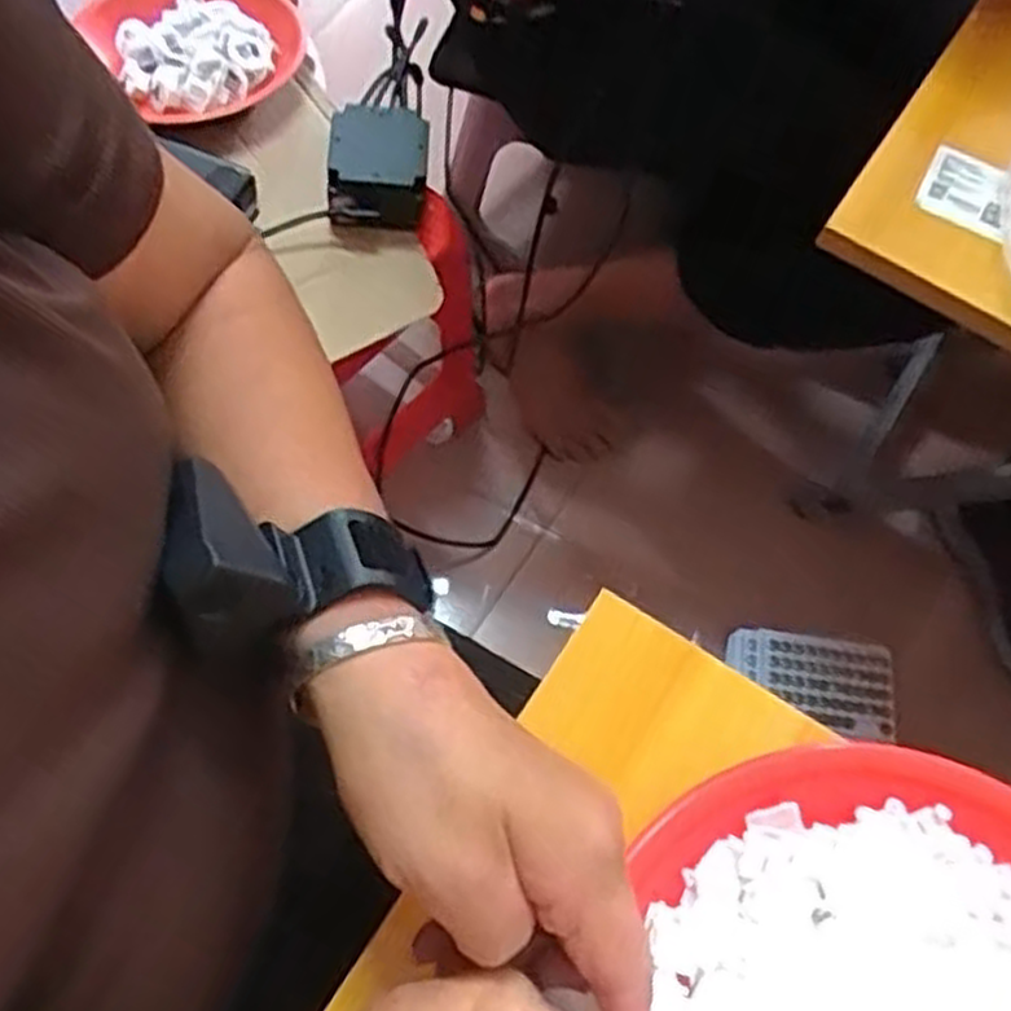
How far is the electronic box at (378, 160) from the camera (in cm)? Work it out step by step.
Edge pixels: (379, 105), (379, 228)
Real size ≈ 9.3 cm
Size in pixels = 228 − 105 = 123 px
Focal length ≈ 970 px
Depth = focal length × real size / size in pixels = 970 × 9.3 / 123 = 73.3 cm
